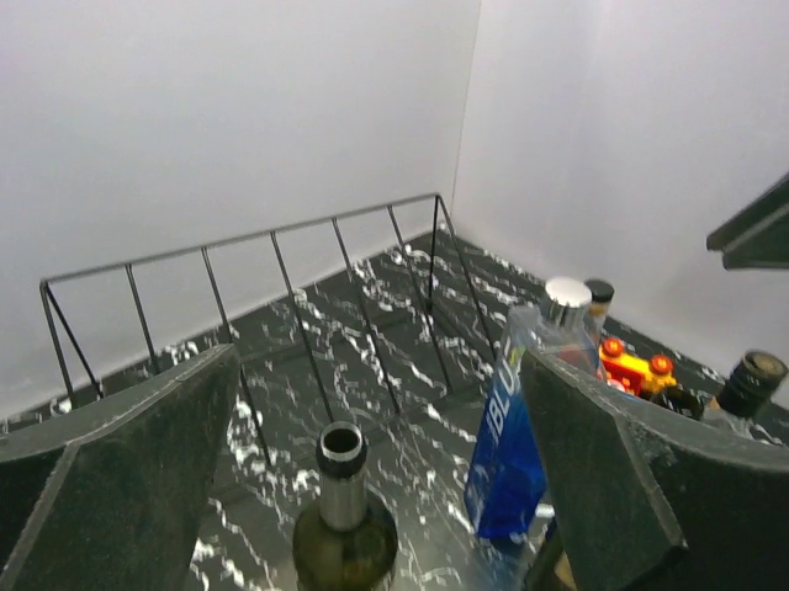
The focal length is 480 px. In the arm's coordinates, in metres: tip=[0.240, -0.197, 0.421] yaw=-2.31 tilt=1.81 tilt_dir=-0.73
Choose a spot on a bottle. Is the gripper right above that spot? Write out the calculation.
Bottle: pixel (347, 530)
Going straight down, the gripper lands: below the picture
Gap right in the picture ≈ -0.012 m
Gap up in the picture ≈ 0.049 m
Picture right, in the arm's axes = (cos(yaw), sin(yaw)) = (cos(-2.31), sin(-2.31)) = (-0.674, -0.739)
Picture up, in the arm's axes = (-sin(yaw), cos(yaw)) = (0.739, -0.674)
Move = gap right × picture right + gap up × picture up = -0.012 × (-0.674, -0.739) + 0.049 × (0.739, -0.674) = (0.044, -0.024) m
New position = tip + move = (0.240, -0.197) + (0.044, -0.024) = (0.284, -0.221) m
Length of the move = √(0.044² + (-0.024)²) = 0.050 m
Lined up (within 0.02 m)? 0.050 ≥ 0.02, so no
